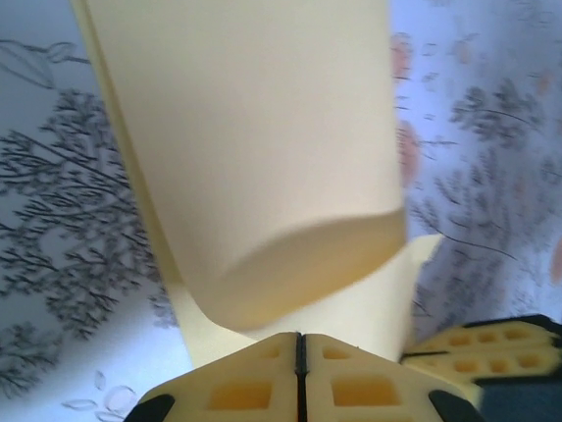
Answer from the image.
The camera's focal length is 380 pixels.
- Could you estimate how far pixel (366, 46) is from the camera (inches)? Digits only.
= 5.3
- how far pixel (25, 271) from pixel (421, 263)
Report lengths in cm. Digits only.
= 15.2
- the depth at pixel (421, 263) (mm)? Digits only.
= 176
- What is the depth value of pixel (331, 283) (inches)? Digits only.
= 5.5
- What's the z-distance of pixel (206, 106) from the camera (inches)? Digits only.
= 4.1
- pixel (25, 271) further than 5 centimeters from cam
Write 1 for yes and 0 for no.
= 1
